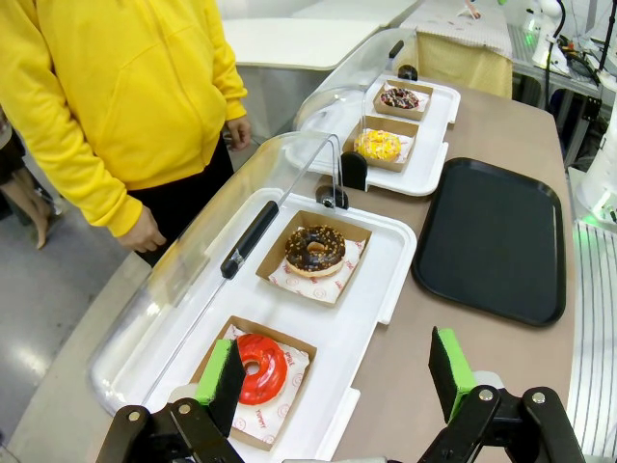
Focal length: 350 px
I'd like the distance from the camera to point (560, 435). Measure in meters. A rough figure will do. I'd estimate 0.06 meters.
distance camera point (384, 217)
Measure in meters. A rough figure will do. It's roughly 0.56 meters from the lens.
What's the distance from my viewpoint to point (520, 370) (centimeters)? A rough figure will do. 41 centimeters, roughly.
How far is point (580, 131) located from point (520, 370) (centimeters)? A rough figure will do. The distance is about 153 centimeters.
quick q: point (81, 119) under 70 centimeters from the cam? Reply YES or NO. YES
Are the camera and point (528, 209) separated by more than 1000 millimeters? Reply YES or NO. NO
